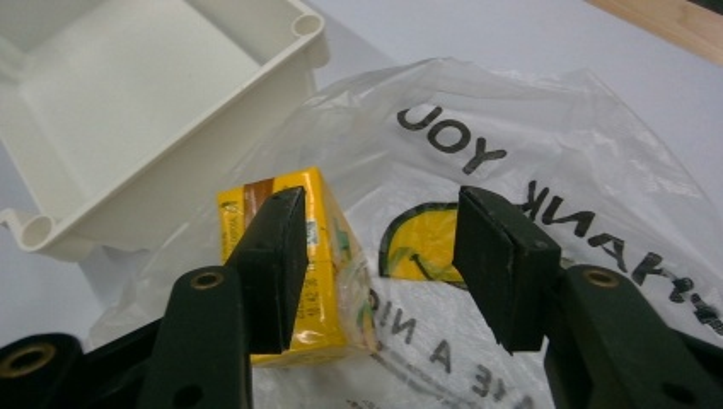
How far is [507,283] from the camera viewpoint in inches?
2.96

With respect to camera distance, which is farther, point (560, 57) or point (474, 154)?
point (560, 57)

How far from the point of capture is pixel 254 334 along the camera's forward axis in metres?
0.075

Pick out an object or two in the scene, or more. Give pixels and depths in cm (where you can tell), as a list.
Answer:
- carton [331, 256]: 12.5 cm
- printed bag [553, 144]

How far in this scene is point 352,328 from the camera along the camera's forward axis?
0.128 meters

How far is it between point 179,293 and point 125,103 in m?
0.314

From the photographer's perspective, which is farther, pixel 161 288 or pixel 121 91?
pixel 121 91

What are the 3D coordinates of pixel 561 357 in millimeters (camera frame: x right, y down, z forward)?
(36, 28, 67)

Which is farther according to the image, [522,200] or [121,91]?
[121,91]

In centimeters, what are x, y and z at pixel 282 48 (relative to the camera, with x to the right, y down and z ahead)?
(-5.7, -11.3, 26.9)

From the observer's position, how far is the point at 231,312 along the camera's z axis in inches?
2.39

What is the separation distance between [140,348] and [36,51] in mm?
427

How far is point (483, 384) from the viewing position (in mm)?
194

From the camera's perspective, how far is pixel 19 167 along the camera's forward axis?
26.4 cm

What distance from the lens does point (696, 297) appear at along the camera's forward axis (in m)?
0.170

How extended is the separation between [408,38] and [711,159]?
216mm

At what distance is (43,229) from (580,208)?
0.902 feet

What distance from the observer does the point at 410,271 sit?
223mm
